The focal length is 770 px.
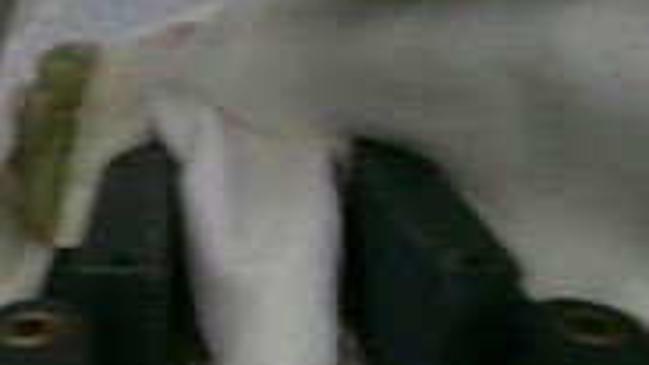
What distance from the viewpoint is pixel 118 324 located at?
0.07 meters

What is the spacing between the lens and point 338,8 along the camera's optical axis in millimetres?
96

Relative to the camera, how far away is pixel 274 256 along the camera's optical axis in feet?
0.27

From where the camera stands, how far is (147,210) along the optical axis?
0.274 ft

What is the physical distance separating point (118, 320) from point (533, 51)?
54 millimetres

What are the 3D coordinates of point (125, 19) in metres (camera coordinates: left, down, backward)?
(0.050, -0.041, -0.188)

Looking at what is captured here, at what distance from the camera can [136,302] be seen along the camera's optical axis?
0.07 metres

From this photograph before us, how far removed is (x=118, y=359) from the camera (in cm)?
7.1

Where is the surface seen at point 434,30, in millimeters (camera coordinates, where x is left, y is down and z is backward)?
(-12, -18, -94)

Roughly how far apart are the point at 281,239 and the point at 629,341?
34mm

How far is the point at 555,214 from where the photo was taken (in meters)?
0.10

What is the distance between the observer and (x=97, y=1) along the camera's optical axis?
0.626 ft

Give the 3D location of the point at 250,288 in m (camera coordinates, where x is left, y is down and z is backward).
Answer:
(0.008, 0.011, -0.080)

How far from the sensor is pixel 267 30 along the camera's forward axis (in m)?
0.10
